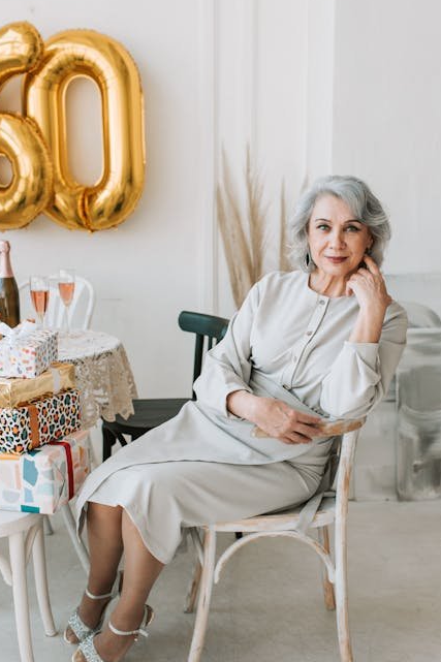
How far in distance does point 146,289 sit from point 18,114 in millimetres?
903

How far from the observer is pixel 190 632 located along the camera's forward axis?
2.18m

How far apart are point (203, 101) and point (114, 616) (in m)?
2.16

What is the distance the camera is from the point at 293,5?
319cm

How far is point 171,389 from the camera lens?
3.44 metres

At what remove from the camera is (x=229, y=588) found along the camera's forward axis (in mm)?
2460

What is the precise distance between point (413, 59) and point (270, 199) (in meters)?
0.81

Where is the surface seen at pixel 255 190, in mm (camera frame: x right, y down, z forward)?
(149, -597, 3218)

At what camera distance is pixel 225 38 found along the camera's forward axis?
320 cm

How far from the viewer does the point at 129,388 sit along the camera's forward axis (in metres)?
2.48

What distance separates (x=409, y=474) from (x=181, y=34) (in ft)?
6.87

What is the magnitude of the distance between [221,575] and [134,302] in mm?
1311

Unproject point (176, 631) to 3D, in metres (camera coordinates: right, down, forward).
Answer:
(-0.13, 0.87, 2.19)

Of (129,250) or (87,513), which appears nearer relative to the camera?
(87,513)

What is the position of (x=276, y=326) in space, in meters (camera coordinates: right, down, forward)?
(0.15, -0.01, 2.10)

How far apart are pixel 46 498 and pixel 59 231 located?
5.68ft

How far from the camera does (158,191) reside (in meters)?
3.31

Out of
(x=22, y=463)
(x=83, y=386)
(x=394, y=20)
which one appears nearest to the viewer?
(x=22, y=463)

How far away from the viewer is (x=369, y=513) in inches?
121

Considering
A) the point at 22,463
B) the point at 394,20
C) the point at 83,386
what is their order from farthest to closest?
the point at 394,20 → the point at 83,386 → the point at 22,463

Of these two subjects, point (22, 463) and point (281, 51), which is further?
point (281, 51)

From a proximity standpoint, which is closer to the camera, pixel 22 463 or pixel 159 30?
pixel 22 463

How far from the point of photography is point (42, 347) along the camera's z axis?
1.91 metres
